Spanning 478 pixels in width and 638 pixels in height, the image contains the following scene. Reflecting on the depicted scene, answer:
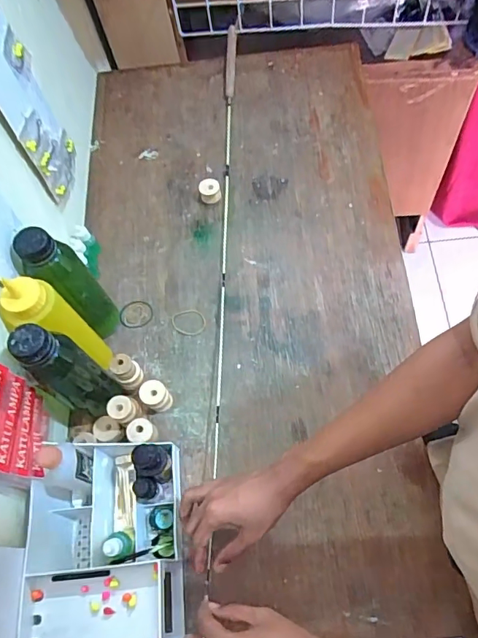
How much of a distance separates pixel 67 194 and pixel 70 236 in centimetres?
5.7

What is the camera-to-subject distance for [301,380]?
0.638m

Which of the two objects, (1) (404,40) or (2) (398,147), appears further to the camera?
(2) (398,147)

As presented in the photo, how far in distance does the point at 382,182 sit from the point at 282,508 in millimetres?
557

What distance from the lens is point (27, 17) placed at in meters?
0.734

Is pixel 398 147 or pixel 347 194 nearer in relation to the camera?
pixel 347 194

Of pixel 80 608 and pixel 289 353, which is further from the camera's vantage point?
pixel 289 353

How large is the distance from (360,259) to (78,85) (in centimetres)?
56.6

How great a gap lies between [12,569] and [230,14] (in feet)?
3.342

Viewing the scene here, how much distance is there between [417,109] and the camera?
1123 millimetres

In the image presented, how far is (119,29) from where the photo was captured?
3.589 ft

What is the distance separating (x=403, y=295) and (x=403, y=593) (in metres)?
0.404

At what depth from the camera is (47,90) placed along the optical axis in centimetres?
74.9

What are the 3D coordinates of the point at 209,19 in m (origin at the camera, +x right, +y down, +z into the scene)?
(-0.048, -0.567, 1.008)

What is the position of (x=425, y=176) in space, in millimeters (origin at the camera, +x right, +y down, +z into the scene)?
(506, -370, 1277)

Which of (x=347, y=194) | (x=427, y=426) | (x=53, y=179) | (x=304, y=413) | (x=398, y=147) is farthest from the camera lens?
(x=398, y=147)

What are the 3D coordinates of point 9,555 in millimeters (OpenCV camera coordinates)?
(-225, 238, 453)

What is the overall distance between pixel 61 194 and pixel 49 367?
0.300 metres

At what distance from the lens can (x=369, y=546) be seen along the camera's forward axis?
0.520 m

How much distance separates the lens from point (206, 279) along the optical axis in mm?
732

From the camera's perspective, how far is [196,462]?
593 mm

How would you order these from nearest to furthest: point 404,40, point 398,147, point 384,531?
point 384,531 < point 404,40 < point 398,147

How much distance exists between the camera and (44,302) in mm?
540
